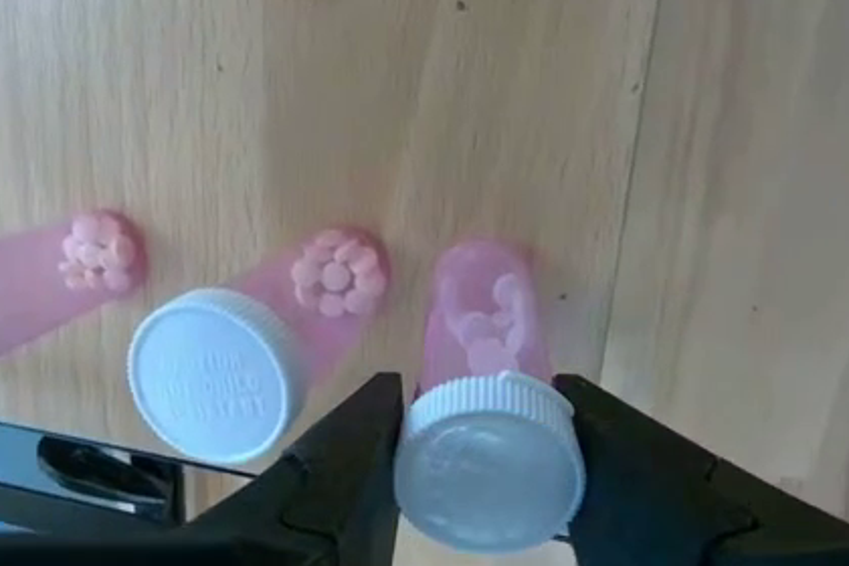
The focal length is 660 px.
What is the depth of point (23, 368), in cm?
18.5
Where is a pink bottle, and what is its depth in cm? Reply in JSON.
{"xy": [247, 340], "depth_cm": 9.2}
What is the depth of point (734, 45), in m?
0.249
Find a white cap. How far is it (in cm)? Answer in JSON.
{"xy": [490, 469], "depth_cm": 8.4}
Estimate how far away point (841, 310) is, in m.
0.270
